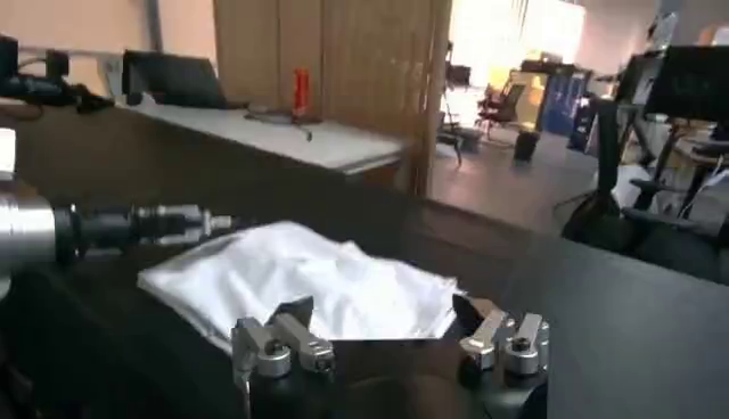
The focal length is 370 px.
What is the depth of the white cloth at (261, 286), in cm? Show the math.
Real span ≈ 32.2 cm
Opposite edges: (152, 294), (434, 274)
Span in pixels = √((434 − 152)² + (294 − 274)²) = 283 px
Depth = focal length × real span ÷ span in pixels = 370 × 32.2 ÷ 283 = 42.1 cm
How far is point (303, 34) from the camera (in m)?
1.810
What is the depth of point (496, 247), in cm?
60.1
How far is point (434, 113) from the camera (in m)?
1.236
